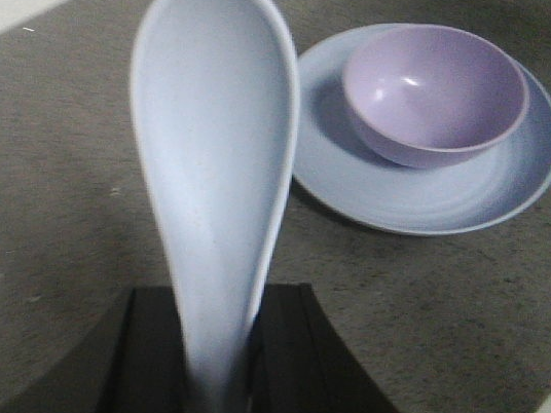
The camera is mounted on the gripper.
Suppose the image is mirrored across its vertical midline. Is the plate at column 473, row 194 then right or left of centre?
left
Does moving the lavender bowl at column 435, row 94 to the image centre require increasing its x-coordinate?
no
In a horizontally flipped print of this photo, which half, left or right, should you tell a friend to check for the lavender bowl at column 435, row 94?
left
